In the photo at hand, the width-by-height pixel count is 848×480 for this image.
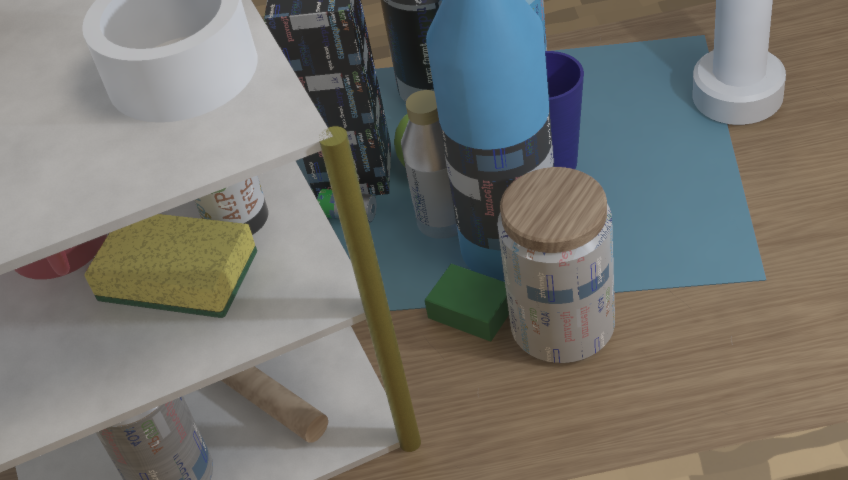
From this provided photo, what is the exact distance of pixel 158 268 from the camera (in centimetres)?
82.9

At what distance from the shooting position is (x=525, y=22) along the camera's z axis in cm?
87.2

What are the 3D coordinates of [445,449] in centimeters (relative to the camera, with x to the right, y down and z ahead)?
(1.7, 16.2, 92.7)

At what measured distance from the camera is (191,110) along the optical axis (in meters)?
0.729

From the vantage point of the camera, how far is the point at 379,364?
33.59 inches

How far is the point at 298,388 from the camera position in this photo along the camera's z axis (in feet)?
3.203

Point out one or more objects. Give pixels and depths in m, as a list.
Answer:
- bottle (427,167): 1.017 m

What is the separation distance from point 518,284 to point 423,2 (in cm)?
32.5

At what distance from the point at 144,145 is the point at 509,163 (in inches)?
12.52

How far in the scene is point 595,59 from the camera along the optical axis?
122.6cm

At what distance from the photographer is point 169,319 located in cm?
83.4

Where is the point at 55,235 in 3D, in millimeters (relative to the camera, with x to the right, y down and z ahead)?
(-208, -3, 677)

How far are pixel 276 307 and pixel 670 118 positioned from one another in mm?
494

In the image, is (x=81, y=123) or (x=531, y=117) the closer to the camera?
(x=81, y=123)

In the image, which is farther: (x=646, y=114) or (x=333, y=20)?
(x=646, y=114)

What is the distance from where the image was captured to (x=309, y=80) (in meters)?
1.030

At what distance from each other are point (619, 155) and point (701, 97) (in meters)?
0.096

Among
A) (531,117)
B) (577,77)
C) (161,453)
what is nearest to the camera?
(161,453)
